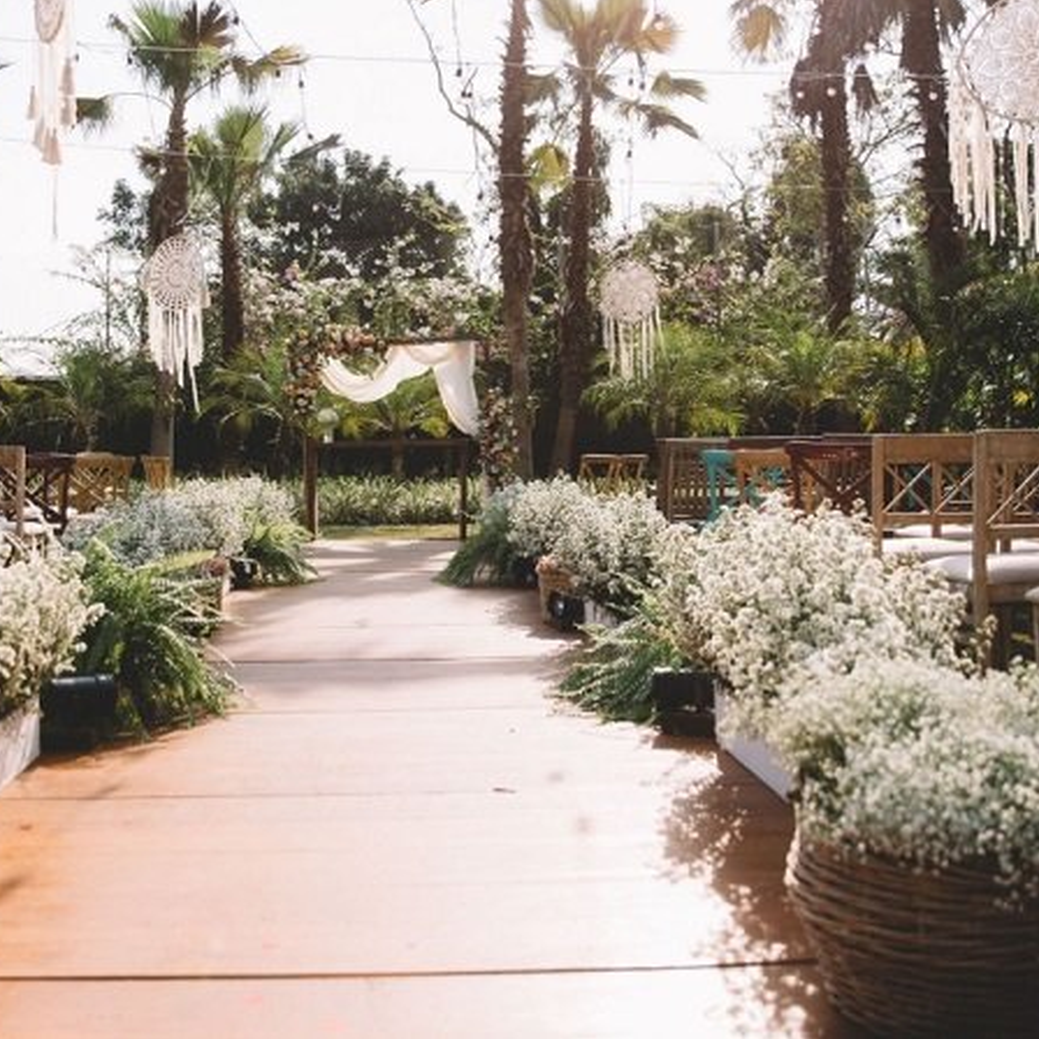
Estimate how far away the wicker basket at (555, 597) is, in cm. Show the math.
Opposite edges: (550, 555), (558, 629)
Real size ~ 40.0 cm
Size in the image = sqrt((558 - 550)**2 + (629 - 555)**2) = 74 px
Focal length ~ 1280 px
Depth = focal length * real size / size in the image = 1280 * 40.0 / 74 = 691.9 cm
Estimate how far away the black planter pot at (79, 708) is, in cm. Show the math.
Opposite edges: (79, 674), (79, 751)
Real size ~ 23.5 cm
Size in the image = 751 - 674 = 77 px
Depth = focal length * real size / size in the image = 1280 * 23.5 / 77 = 390.6 cm
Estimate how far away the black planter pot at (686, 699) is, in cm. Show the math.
Opposite edges: (682, 669), (682, 737)
Real size ~ 21.2 cm
Size in the image = 737 - 669 = 68 px
Depth = focal length * real size / size in the image = 1280 * 21.2 / 68 = 399.1 cm
